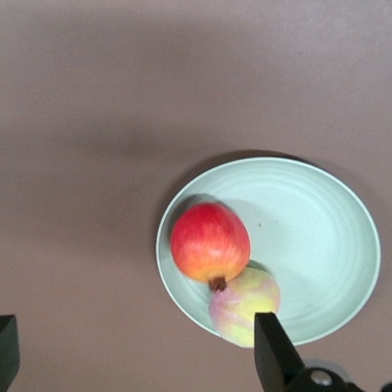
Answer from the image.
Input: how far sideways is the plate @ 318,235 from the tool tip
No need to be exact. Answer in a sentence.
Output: It's 170 mm right.
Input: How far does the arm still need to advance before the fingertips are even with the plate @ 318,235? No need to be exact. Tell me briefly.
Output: Roughly 240 mm.
